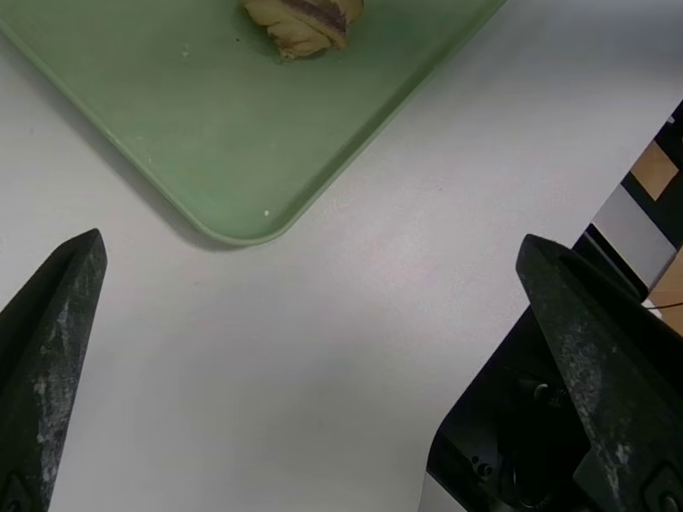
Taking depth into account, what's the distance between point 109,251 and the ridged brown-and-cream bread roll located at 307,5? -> ~5.9 inches
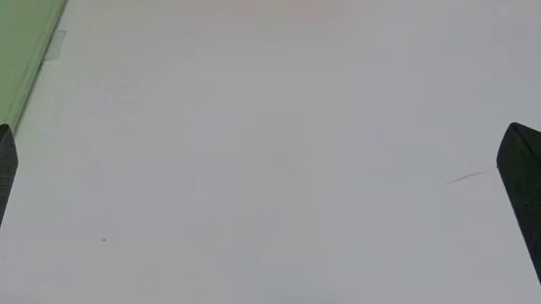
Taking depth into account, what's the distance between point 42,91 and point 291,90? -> ~4.9 inches
